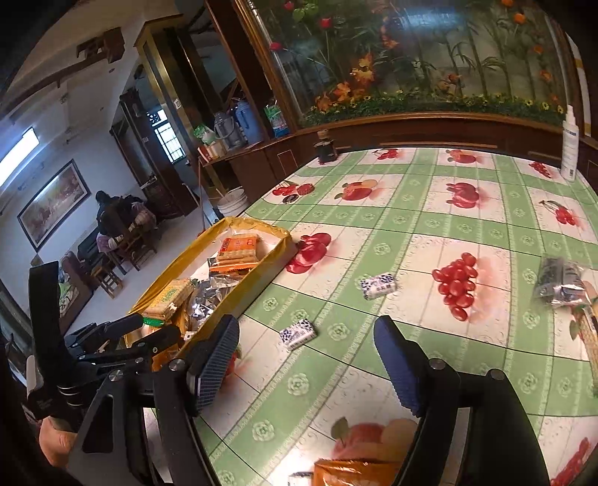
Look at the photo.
[request] If I'm looking through this camera, how far away is the surface at (475, 381)?
[reply] 0.062 m
[request] What distance is the surface at (227, 194) from the camera at?
[reply] 2.110 m
[request] Tell me how far into the scene the surface at (296, 236) sits, measured from the camera.
[reply] 0.382 m
[request] How far off is the surface at (362, 111) from whoever took this picture?
[reply] 1.086 m
[request] So how far away from us is the surface at (401, 358) in this picture?
[reply] 0.082 m
[request] What's the depth to the surface at (187, 219)?
[reply] 3.313 m
[request] depth from camera for the surface at (333, 297)
[reply] 0.260 m
